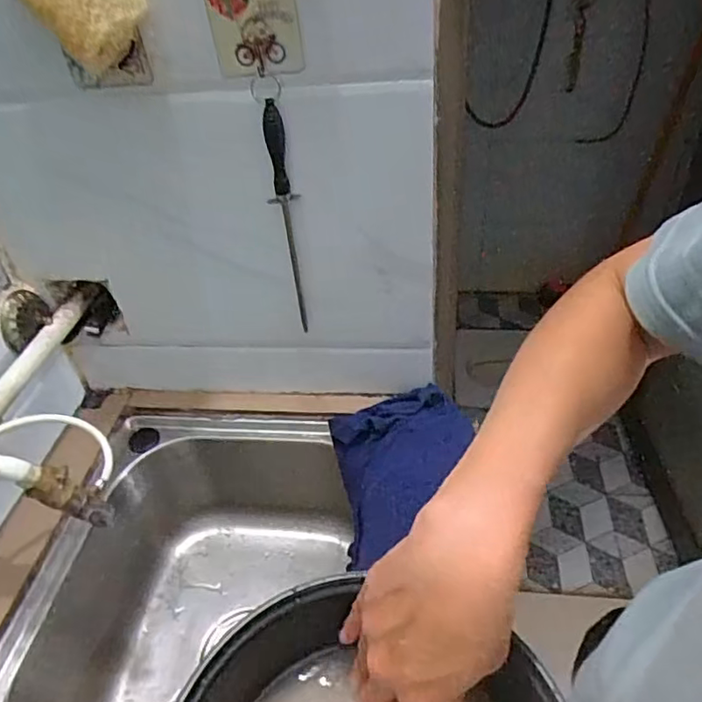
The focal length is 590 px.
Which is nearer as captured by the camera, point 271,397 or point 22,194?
point 22,194

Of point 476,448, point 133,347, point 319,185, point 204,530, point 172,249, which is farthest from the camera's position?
point 204,530

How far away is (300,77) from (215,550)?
24.07 inches

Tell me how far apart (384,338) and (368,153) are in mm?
217

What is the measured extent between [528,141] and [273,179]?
26.9cm

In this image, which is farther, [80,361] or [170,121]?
[80,361]

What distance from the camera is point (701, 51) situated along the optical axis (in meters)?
0.543

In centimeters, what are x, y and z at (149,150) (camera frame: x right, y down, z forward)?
(-19.1, -19.0, 56.4)

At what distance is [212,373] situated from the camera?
766 millimetres

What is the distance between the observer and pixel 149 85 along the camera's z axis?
21.07 inches

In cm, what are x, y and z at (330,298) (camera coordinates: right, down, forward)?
(-2.3, -5.8, 65.5)

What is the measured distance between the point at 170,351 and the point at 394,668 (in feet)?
1.783

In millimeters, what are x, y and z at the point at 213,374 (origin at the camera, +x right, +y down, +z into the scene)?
(-178, 30, 767)

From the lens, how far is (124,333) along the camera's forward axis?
0.734 meters

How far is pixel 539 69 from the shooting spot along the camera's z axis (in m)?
0.583

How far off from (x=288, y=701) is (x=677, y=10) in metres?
0.608

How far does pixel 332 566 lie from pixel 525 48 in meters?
0.648

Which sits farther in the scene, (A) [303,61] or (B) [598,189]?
(B) [598,189]

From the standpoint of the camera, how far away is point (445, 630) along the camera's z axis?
278 millimetres

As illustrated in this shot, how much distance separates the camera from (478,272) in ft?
2.377

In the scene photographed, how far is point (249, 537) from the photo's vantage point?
0.821 m

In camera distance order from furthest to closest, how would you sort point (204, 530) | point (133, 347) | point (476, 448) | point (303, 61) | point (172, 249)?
point (204, 530) > point (133, 347) > point (172, 249) > point (303, 61) > point (476, 448)

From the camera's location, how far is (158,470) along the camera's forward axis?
73.8 cm
